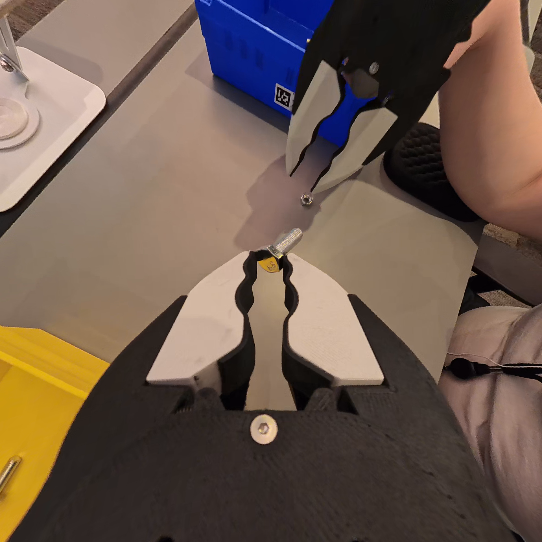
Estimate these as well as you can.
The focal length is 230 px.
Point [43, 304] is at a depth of 0.27 m.
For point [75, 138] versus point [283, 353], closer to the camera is point [283, 353].
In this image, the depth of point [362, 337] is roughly 0.08 m.
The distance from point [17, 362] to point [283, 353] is 0.21 m.
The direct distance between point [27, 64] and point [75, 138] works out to 0.13 m.
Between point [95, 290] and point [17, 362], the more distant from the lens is point [95, 290].
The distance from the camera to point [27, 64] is 0.32 m.
